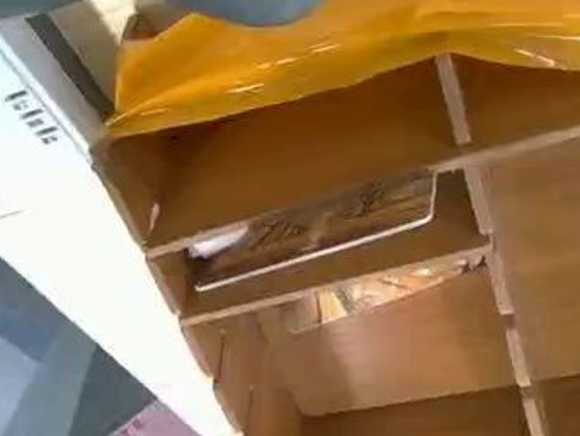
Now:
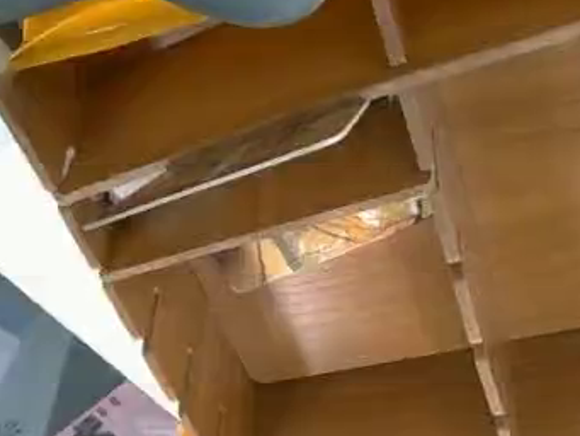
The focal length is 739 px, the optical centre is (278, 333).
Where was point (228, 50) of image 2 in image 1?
[302, 120]
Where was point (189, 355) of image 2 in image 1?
[251, 391]
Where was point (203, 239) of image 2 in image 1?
[278, 289]
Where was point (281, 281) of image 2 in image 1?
[334, 323]
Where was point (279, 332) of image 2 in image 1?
[330, 370]
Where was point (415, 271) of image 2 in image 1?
[460, 316]
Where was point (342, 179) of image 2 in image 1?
[406, 239]
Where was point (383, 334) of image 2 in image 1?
[428, 372]
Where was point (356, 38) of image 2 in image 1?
[423, 116]
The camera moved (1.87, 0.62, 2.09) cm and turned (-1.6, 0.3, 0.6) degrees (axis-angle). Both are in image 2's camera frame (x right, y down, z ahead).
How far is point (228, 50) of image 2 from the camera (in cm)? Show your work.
Match in image 1: (302, 120)
Lens distortion: small
Without the rotation = (302, 120) rotated by (1.6, -0.3, -0.6) degrees = (296, 97)
Parallax in x = 296 - 228 = 68 px
Pixels from centre = 296 - 278 = 18 px
Depth = (focal length · move right - pixels from centre · move ahead) / parallax = (739 · 1.87 - 18 · 2.09) / 68 = (1381.93 - 37.62) / 68 = 1344.31 / 68 = 19.8 cm
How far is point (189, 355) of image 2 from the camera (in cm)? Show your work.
Match in image 1: (251, 391)
Lens distortion: small
Without the rotation = (251, 391) rotated by (1.6, -0.3, -0.6) degrees = (248, 371)
Parallax in x = 248 - 189 = 59 px
Pixels from centre = 248 - 278 = -30 px
Depth = (focal length · move right - pixels from centre · move ahead) / parallax = (739 · 1.87 - (-30) · 2.09) / 59 = (1381.93 - (-62.7)) / 59 = 1444.63 / 59 = 24.5 cm
